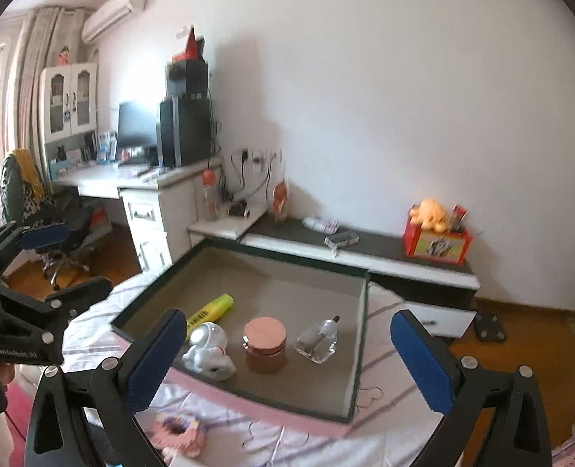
Less than 5.6 in from the camera: is that where the spot at pixel (x=276, y=335) is? no
Which is closer to the camera if you compare the spot at pixel (x=449, y=267) and the spot at pixel (x=336, y=191)? Answer in a sentence. It's the spot at pixel (x=449, y=267).
How far apart, point to point, are the spot at pixel (x=336, y=191) and the spot at pixel (x=287, y=271) in inches? Roughly is fine. Tell me briefly. 38 in
Tell me the distance from the camera to the spot at pixel (x=414, y=222). In inches, please. Roughly is fine. Tell me briefly. Roughly 40 in.
Say the depth of the spot at pixel (x=254, y=426). In inches, please. Roughly is fine. Tell me briefly. Roughly 7 in from the viewpoint.
How far back from the lens is the spot at pixel (x=287, y=271) in inches? Roughly is fine. Tell me briefly. 15 in or so.
The spot at pixel (x=254, y=426) from the spot at pixel (x=449, y=267), distance in inches? Roughly is fine. Answer in a sentence. That's roughly 45 in.
